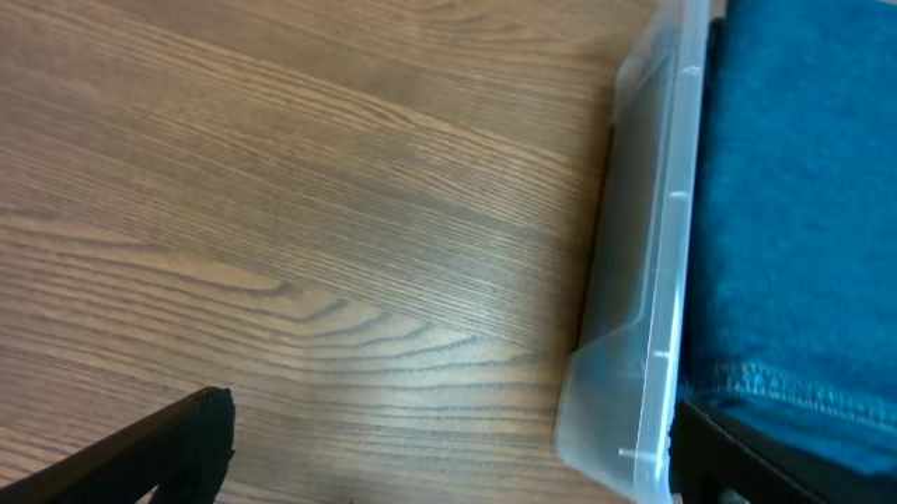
What forward distance along the gripper's pointing direction separates the fingertips from the denim @ 789,350?
A. 829 mm
B. 95 mm
C. 403 mm
D. 196 mm
B. 95 mm
What's the horizontal offset of the denim @ 789,350 from the tool tip in this view?
A. left 156 mm
B. right 156 mm
B. right 156 mm
